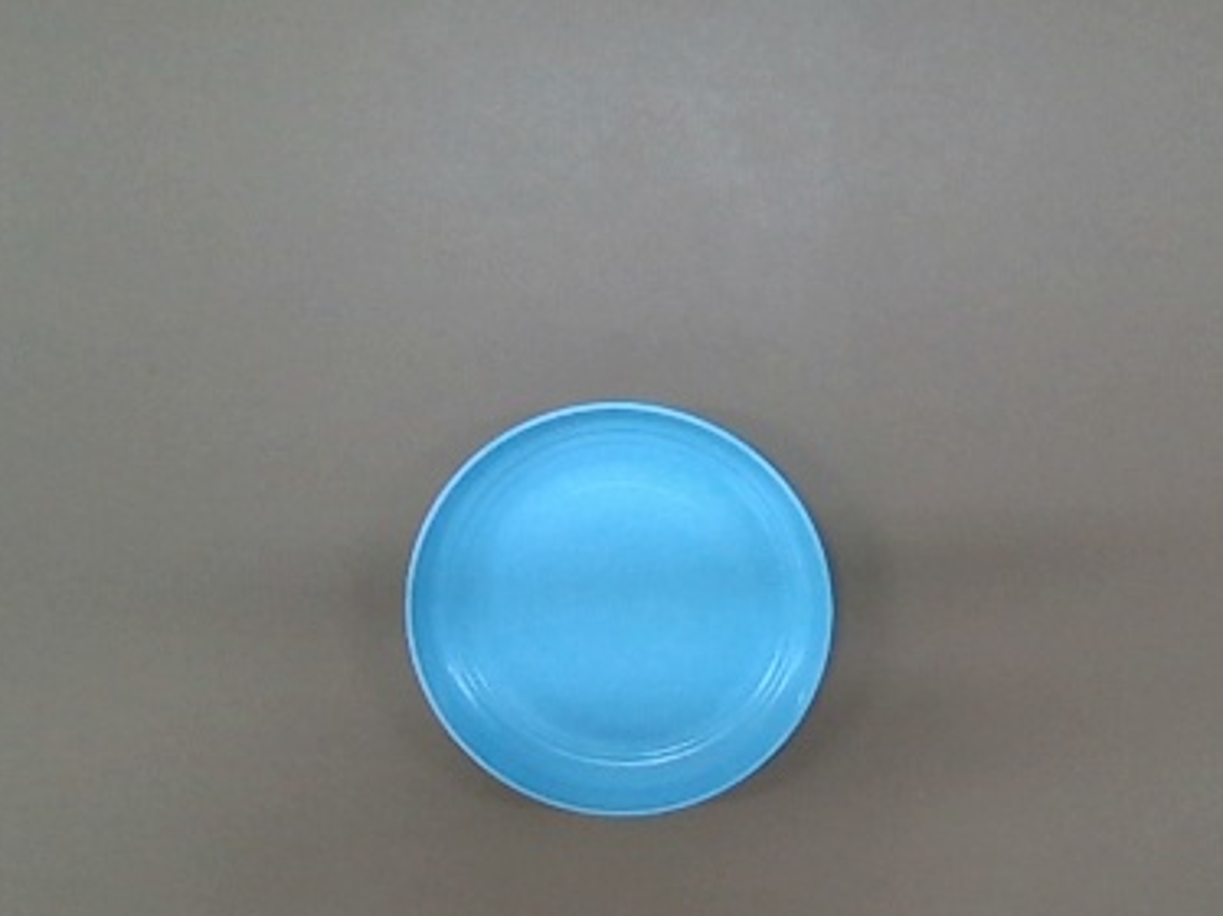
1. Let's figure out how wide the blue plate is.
Roughly 7.8 inches
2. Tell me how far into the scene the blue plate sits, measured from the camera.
Roughly 23.9 inches
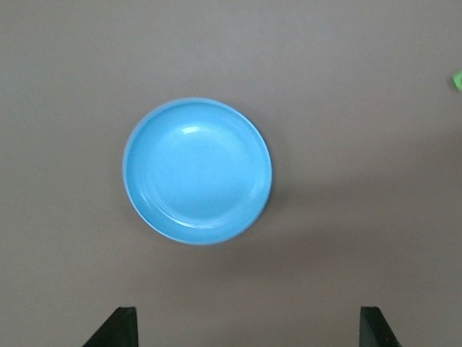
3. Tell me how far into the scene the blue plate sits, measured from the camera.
Roughly 20.6 inches
